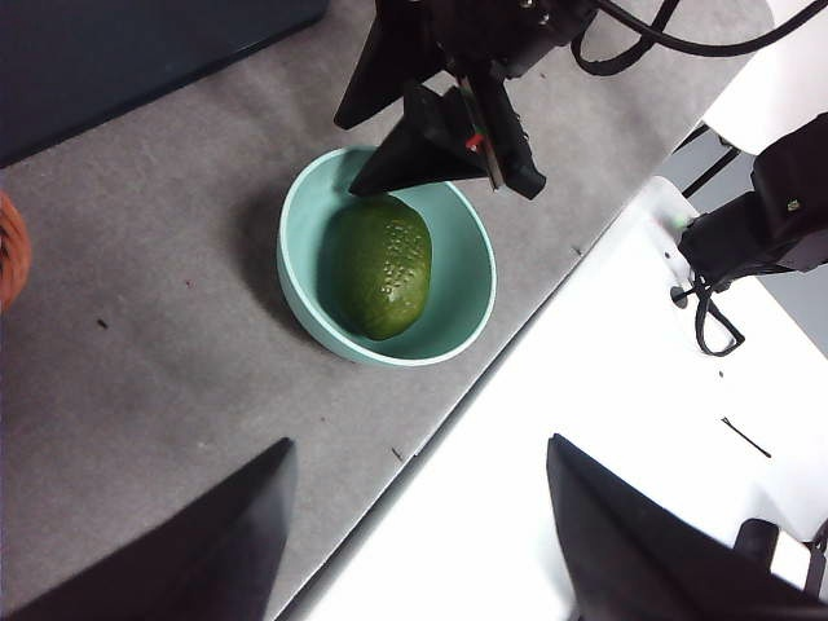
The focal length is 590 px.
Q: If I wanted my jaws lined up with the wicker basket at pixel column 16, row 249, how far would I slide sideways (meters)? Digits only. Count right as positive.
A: -0.145
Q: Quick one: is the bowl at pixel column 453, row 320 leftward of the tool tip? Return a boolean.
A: false
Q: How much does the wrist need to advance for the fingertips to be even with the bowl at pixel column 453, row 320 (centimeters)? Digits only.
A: 19.6
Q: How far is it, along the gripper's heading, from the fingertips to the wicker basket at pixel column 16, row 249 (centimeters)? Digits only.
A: 9.8
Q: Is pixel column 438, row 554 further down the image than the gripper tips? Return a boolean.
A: true
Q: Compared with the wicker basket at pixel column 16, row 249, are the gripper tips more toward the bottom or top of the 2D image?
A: bottom
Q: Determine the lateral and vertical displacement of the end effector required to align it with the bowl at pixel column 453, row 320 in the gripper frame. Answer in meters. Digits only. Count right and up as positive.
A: [0.015, -0.047]
